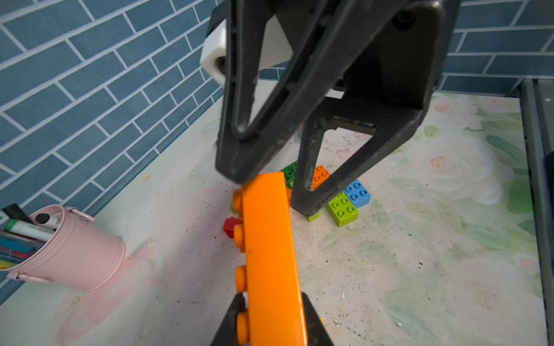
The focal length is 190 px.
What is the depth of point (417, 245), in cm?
26.8
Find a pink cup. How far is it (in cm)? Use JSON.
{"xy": [79, 258], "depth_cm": 29.3}
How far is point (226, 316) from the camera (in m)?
0.071
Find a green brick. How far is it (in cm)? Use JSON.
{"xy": [341, 208], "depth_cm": 30.2}
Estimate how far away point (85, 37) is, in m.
0.366
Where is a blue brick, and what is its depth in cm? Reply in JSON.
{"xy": [104, 67], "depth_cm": 40.1}
